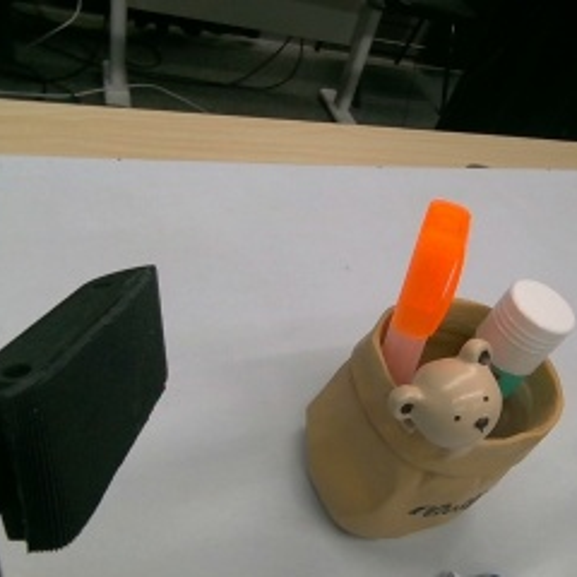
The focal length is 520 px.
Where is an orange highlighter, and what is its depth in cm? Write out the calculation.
Location: (438, 258)
Endpoints: (403, 286), (451, 302)
Apparent size = sqrt((451 - 403)^2 + (302 - 286)^2) = 51 px
Real size: about 1.6 cm
Distance = focal length * real size / apparent size = 520 * 1.6 / 51 = 16.3 cm
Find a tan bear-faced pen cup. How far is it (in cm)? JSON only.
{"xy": [395, 484], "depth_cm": 18.5}
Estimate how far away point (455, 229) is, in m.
0.156
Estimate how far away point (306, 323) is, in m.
0.288
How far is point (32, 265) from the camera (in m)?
0.258
